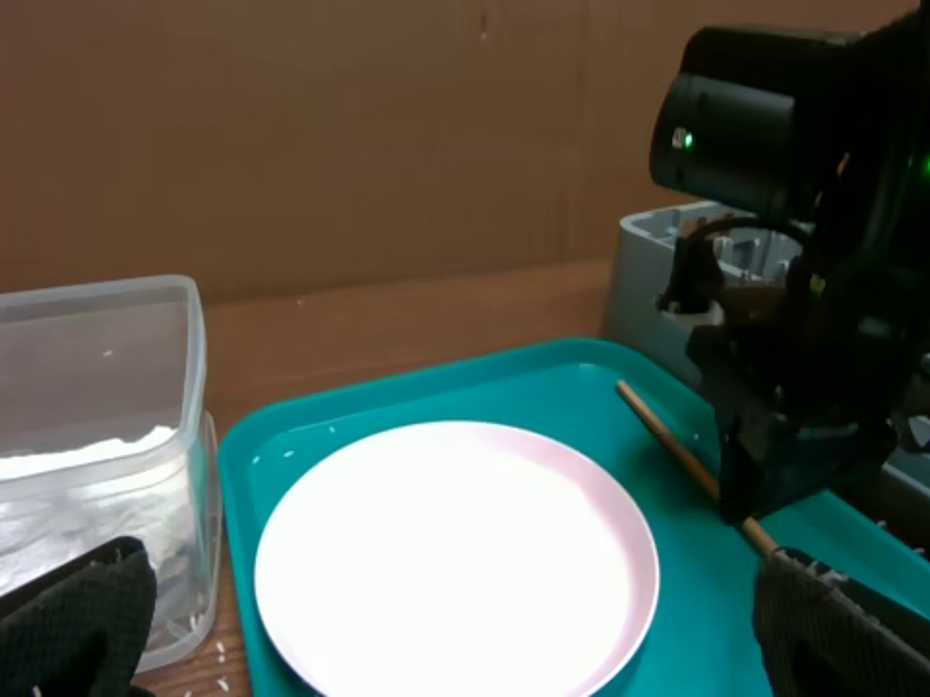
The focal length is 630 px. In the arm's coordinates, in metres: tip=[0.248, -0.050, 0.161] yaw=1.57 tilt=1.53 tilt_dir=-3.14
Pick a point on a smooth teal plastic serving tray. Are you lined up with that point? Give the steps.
Smooth teal plastic serving tray: pixel (539, 388)
Where the gripper would land if lowered vertically: below the picture
Offset right in the picture ≈ 0.059 m
Offset up in the picture ≈ 0.317 m
Picture right, in the arm's axes = (cos(yaw), sin(yaw)) = (cos(1.57), sin(1.57)) = (0.001, 1.000)
Picture up, in the arm's axes = (-sin(yaw), cos(yaw)) = (-1.000, 0.001)
Move = offset right × picture right + offset up × picture up = 0.059 × (0.001, 1.000) + 0.317 × (-1.000, 0.001) = (-0.317, 0.059) m
New position = tip + move = (0.248, -0.050) + (-0.317, 0.059) = (-0.069, 0.009) m
Length of the move = √((-0.317)² + 0.059²) = 0.322 m
Lined up (within 0.02 m)? 0.322 ≥ 0.02, so no
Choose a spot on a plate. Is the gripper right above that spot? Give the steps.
Plate: pixel (458, 570)
Where the gripper would land if lowered vertically: below the picture
Offset right in the picture ≈ 0.002 m
Offset up in the picture ≈ 0.148 m
Picture right, in the arm's axes = (cos(yaw), sin(yaw)) = (cos(1.57), sin(1.57)) = (0.001, 1.000)
Picture up, in the arm's axes = (-sin(yaw), cos(yaw)) = (-1.000, 0.001)
Move = offset right × picture right + offset up × picture up = 0.002 × (0.001, 1.000) + 0.148 × (-1.000, 0.001) = (-0.148, 0.002) m
New position = tip + move = (0.248, -0.050) + (-0.148, 0.002) = (0.100, -0.048) m
Length of the move = √((-0.148)² + 0.002²) = 0.148 m
Lined up (within 0.02 m)? 0.148 ≥ 0.02, so no
